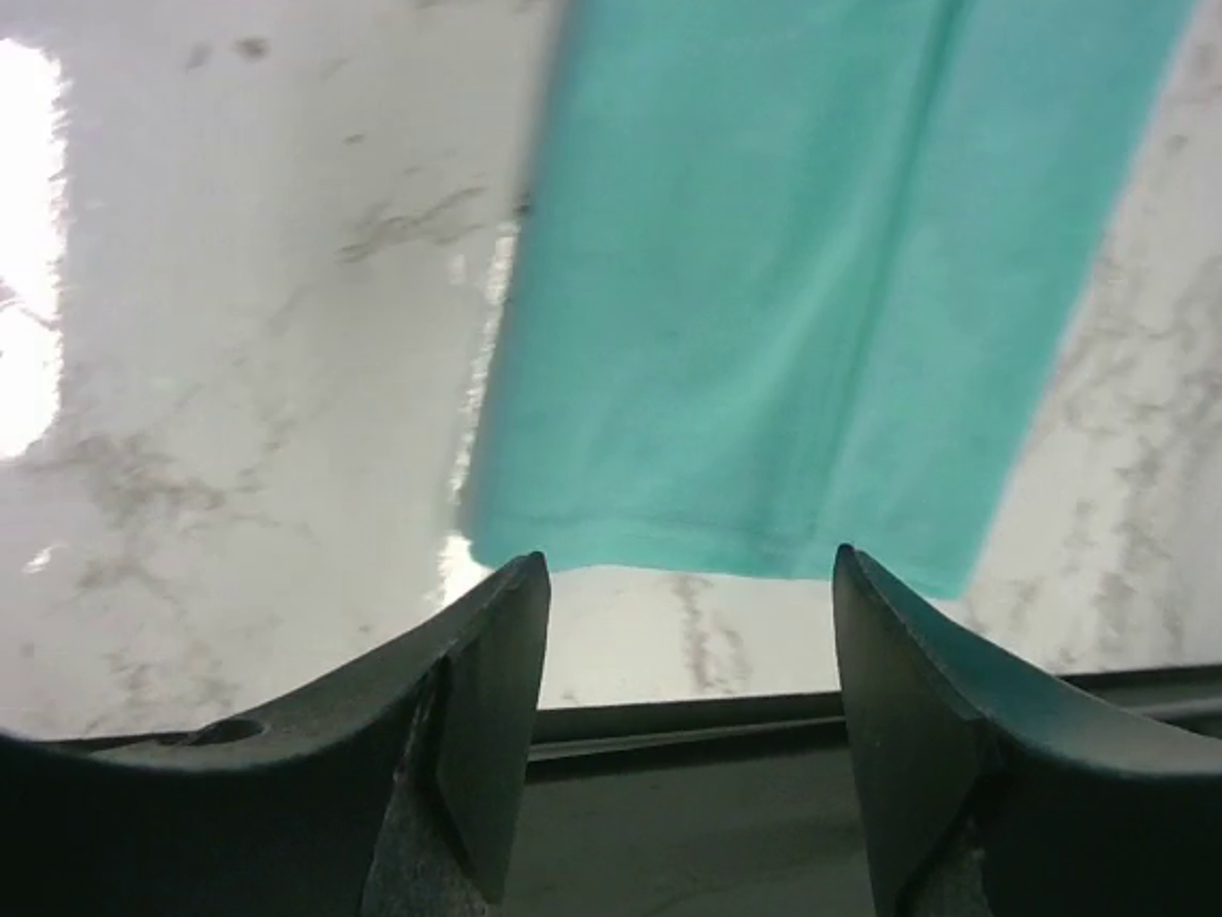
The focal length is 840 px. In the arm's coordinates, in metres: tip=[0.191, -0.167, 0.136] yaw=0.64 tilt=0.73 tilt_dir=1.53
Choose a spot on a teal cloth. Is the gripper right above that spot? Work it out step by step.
Teal cloth: pixel (827, 178)
Going straight down, the gripper lands at: (496, 421)
Offset right in the image ≈ 0.111 m
Offset up in the image ≈ 0.067 m
Image right, in the arm's axes = (cos(yaw), sin(yaw)) = (cos(0.64), sin(0.64)) = (0.802, 0.597)
Image up, in the arm's axes = (-sin(yaw), cos(yaw)) = (-0.597, 0.802)
Move = offset right · image right + offset up · image up = 0.111 · (0.802, 0.597) + 0.067 · (-0.597, 0.802) = (0.049, 0.120) m
Target = tip + move = (0.191, -0.167) + (0.049, 0.120) = (0.240, -0.047) m
Distance to move = √(0.049² + 0.120²) = 0.130 m
Lined up (within 0.02 m)? 0.130 ≥ 0.02, so no
